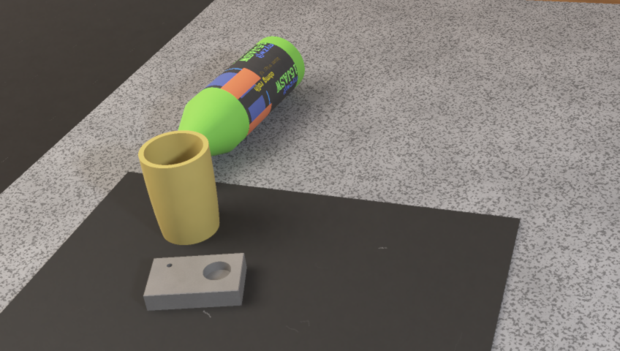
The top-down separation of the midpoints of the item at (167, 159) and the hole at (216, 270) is 79 mm.
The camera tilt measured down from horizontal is 34 deg.
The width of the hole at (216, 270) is 20 mm.
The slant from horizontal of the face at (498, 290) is 0 deg.
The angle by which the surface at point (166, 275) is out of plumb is 90 deg.
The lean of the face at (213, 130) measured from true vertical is 27 deg.
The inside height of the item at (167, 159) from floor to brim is 65 mm.
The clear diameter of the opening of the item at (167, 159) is 44 mm.
